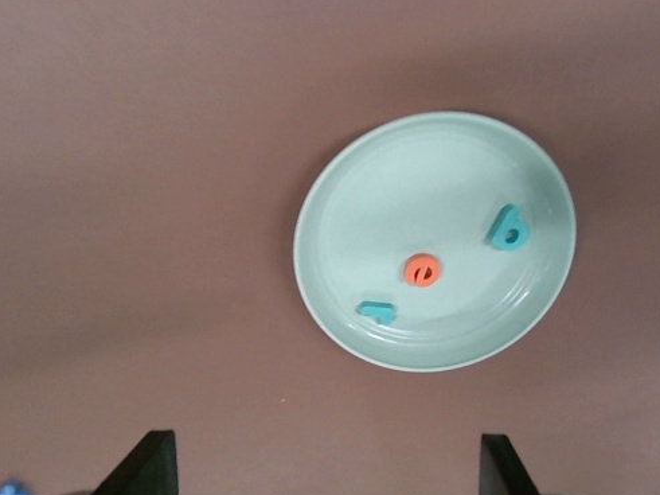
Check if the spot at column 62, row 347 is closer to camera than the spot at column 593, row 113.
no
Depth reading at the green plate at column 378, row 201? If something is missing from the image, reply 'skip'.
36.5 centimeters
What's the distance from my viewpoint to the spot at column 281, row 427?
45.6 centimeters
